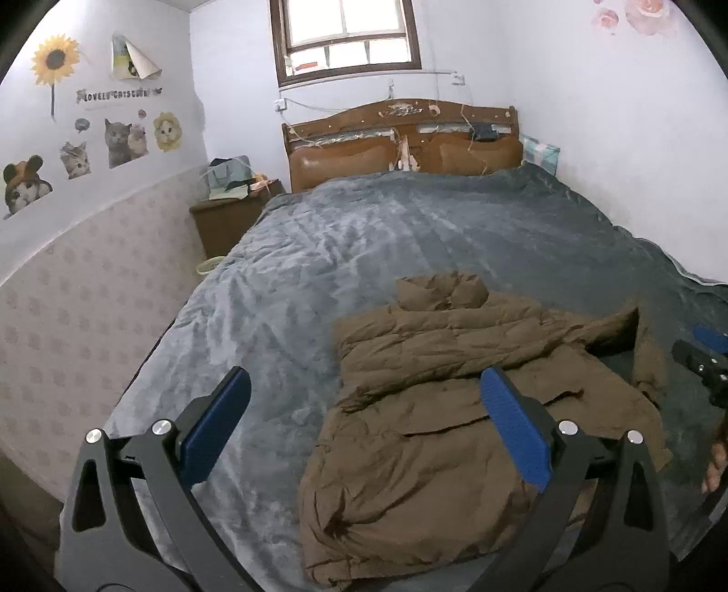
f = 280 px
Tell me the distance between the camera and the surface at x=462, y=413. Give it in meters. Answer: Depth: 0.329 meters.
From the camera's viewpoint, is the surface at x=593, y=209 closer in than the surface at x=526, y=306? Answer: no
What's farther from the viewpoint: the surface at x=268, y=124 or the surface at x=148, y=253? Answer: That's the surface at x=268, y=124.
